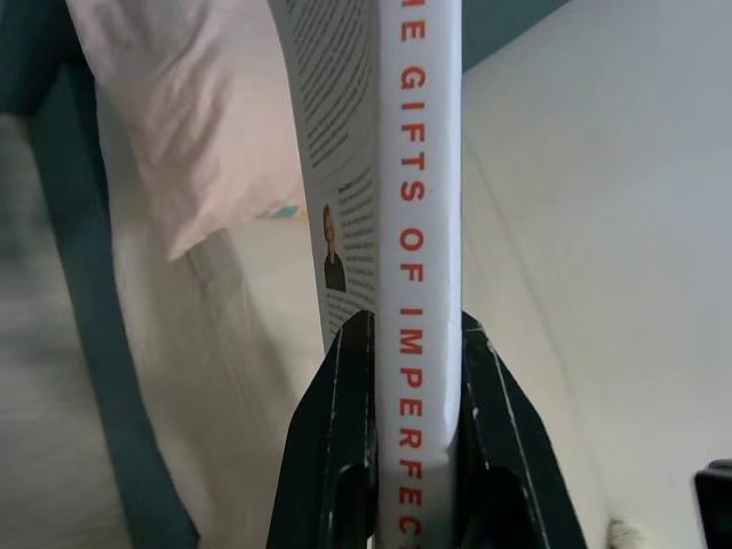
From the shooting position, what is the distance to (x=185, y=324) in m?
0.546

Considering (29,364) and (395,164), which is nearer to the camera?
(395,164)

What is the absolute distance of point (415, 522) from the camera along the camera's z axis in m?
0.067

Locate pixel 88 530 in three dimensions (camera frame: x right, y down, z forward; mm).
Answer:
(-488, 442, 791)

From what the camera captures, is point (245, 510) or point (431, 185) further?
point (245, 510)

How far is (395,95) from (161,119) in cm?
46.2

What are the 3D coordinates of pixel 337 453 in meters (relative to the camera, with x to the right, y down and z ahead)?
(-0.005, 0.024, 0.061)

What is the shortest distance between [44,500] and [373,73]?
991mm

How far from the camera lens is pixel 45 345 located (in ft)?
2.650

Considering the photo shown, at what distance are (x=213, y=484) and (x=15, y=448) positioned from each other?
455 mm

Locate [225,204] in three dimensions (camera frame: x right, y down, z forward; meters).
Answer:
(-0.140, -0.065, 0.443)

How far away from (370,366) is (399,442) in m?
0.013

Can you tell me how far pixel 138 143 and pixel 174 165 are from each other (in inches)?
2.74

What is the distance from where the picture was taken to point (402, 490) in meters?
0.067

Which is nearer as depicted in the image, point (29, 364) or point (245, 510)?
point (245, 510)

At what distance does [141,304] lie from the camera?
0.585 m

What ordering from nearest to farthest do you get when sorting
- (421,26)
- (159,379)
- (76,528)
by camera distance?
(421,26) < (159,379) < (76,528)

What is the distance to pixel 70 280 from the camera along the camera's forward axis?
783mm

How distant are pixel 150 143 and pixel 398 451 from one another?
0.490 metres

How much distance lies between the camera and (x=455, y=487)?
67 mm

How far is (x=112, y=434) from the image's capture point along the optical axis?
0.758 metres

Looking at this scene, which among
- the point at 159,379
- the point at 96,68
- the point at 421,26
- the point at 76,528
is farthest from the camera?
the point at 76,528

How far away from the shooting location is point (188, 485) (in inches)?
22.65
